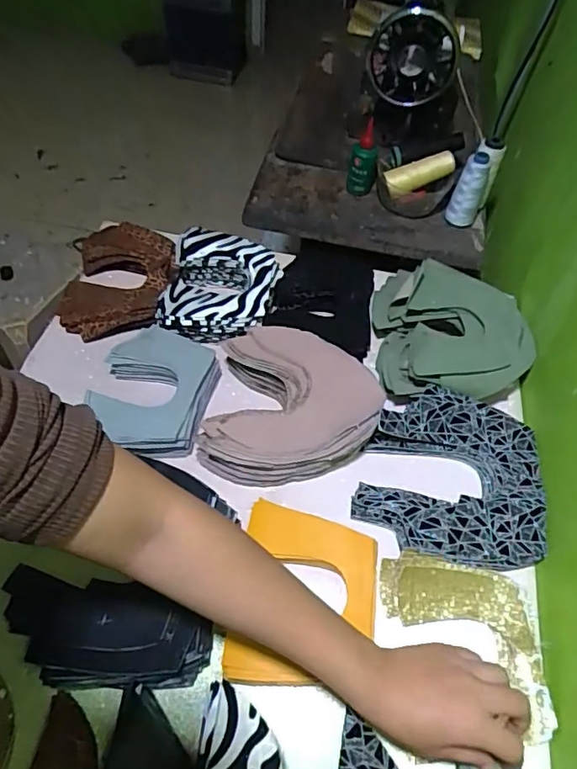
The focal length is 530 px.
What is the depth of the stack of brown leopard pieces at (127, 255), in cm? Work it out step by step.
Edges: (127, 222), (87, 343)
Real size: about 17.2 cm
Size in the image = sqrt((127 - 87)^2 + (343 - 222)^2) = 127 px
Depth = focal length * real size / size in the image = 530 * 17.2 / 127 = 71.8 cm
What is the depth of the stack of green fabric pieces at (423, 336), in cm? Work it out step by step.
Edges: (373, 331), (531, 331)
Real size: about 19.4 cm
Size in the image = 531 - 373 = 158 px
Depth = focal length * real size / size in the image = 530 * 19.4 / 158 = 65.1 cm
